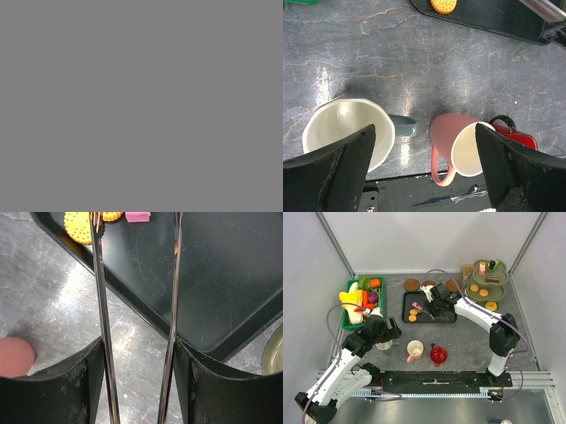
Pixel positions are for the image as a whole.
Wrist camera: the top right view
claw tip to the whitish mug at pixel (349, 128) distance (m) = 0.17
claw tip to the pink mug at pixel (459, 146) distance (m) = 0.16
